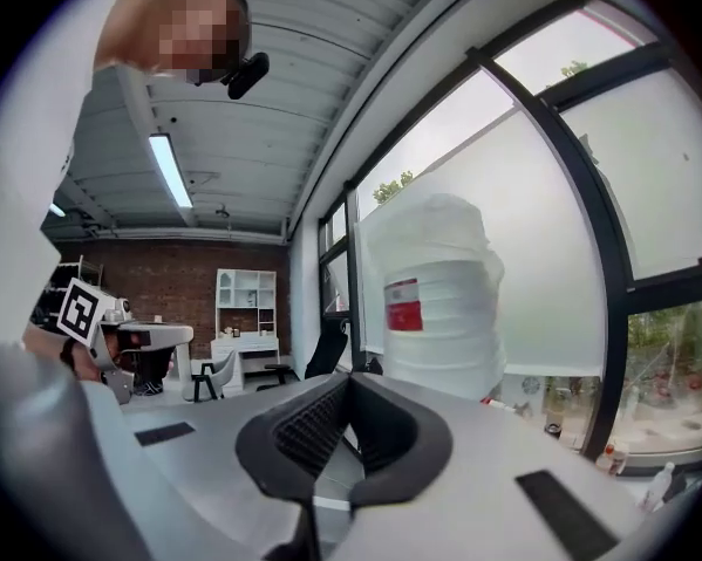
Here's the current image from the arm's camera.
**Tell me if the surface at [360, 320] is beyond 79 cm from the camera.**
yes

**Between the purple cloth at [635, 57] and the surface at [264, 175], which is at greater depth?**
No purple cloth in view, so I can't say.

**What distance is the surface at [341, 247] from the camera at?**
approx. 203 cm

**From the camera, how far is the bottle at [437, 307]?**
approx. 28 cm

